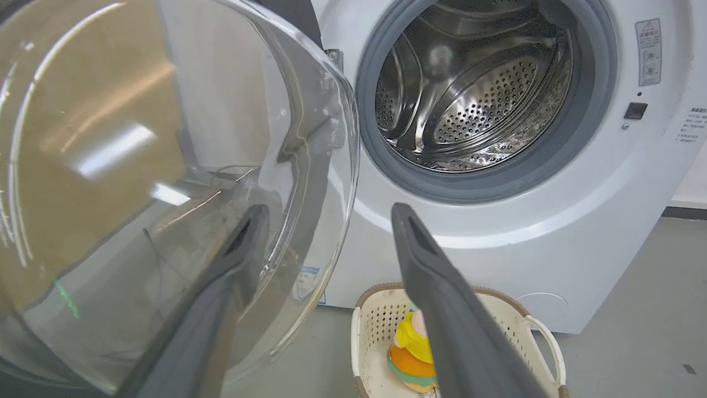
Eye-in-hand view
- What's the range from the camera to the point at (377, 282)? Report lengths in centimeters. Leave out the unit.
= 62.1
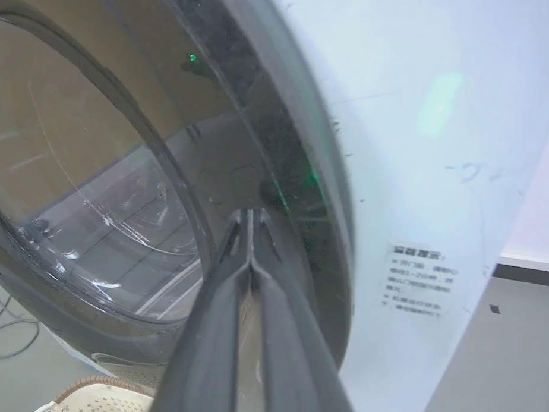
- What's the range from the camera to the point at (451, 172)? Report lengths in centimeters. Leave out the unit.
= 11.6
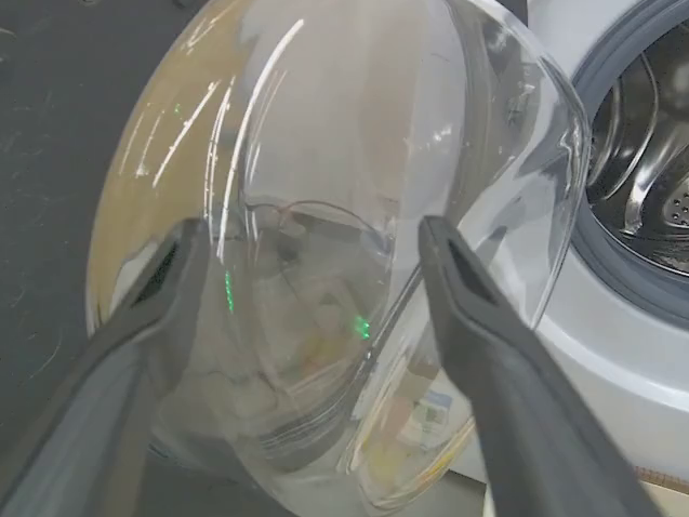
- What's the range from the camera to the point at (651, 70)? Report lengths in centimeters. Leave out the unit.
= 73.3
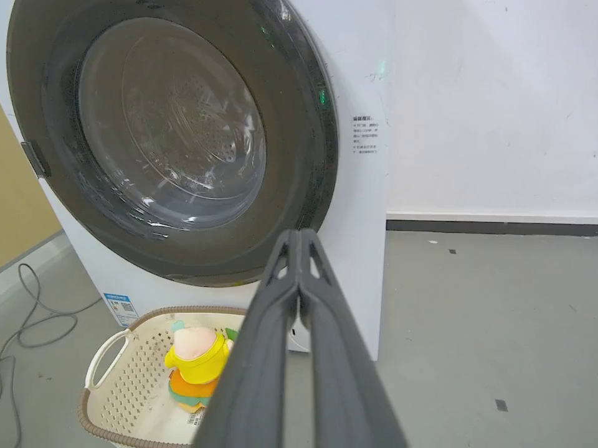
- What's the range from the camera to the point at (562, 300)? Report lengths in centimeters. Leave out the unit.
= 69.9
